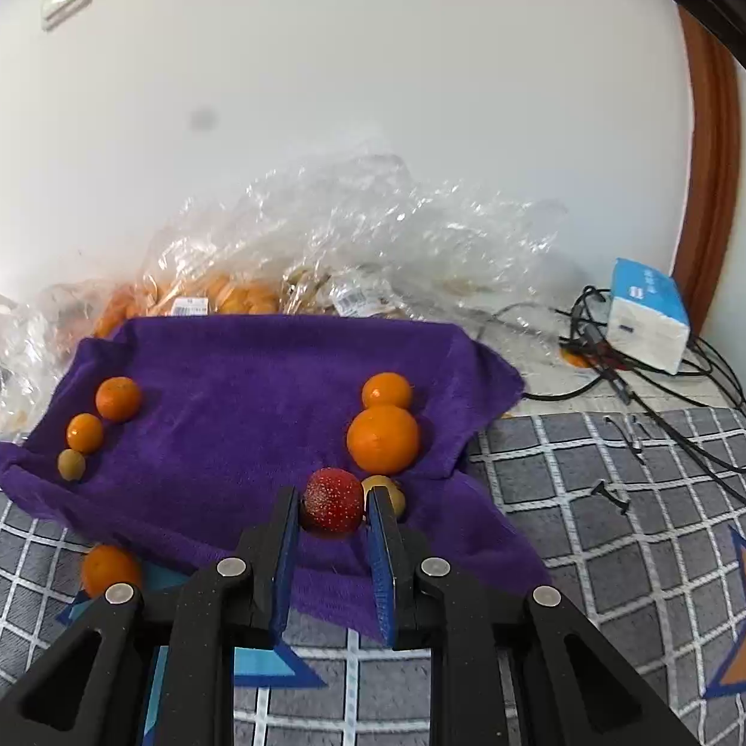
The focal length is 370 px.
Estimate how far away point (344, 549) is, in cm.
18.5
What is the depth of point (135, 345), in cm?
33.5
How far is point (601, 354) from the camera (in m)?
0.267
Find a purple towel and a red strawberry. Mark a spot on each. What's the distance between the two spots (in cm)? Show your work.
Purple towel: at (251, 404), depth ≈ 27.5 cm
Red strawberry: at (333, 494), depth ≈ 11.3 cm
Gap across the image ≈ 6.8 cm
Depth gap = 27.5 - 11.3 = 16.2 cm
Distance = sqrt(gap across the image^2 + depth gap^2) = sqrt(6.8^2 + 16.2^2) = 17.6 cm
